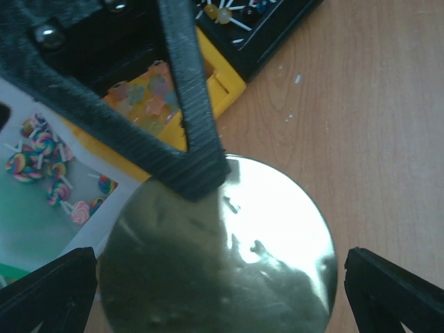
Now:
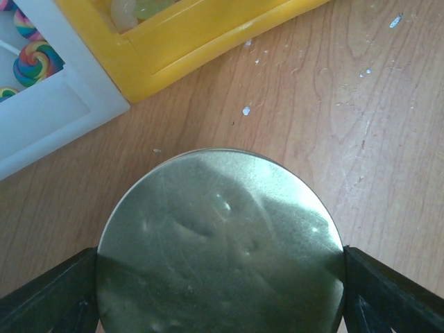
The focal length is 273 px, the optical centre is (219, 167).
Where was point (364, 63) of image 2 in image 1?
[286, 112]
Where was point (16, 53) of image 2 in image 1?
[97, 176]
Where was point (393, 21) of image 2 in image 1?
[297, 78]
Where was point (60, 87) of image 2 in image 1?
[119, 193]
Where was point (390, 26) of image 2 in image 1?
[296, 82]
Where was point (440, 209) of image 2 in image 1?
[370, 190]
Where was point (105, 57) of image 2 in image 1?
[134, 173]
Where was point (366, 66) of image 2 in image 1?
[288, 113]
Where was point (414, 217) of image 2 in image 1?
[353, 201]
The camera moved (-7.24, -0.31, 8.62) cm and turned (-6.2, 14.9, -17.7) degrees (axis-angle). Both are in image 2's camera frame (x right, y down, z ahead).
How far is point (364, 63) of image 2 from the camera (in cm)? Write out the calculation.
In image 1: (286, 112)
Lens distortion: small
With the camera's turn undone = (286, 112) rotated by (6.2, -14.9, 17.7) degrees = (233, 96)
Shift in x = 233 - 364 = -131 px
Pixels from centre = 233 - 219 = 14 px
Depth = (focal length * move right - pixels from centre * move ahead) / shift = (273 * (-7.24) - 14 * 8.62) / (-131) = (-1976.52 - 120.68) / (-131) = -2097.2 / (-131) = 16.0 cm
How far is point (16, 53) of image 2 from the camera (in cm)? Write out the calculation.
In image 1: (97, 176)
Lens distortion: small
With the camera's turn undone = (97, 176) rotated by (6.2, -14.9, 17.7) degrees = (6, 89)
Shift in y = 89 - 53 = 36 px
Pixels from centre = 89 - 167 = -78 px
Depth = (focal length * move down - pixels from centre * move ahead) / shift = (273 * (-0.31) - (-78) * 8.62) / 36 = (-84.63 - (-672.36)) / 36 = 587.73 / 36 = 16.3 cm
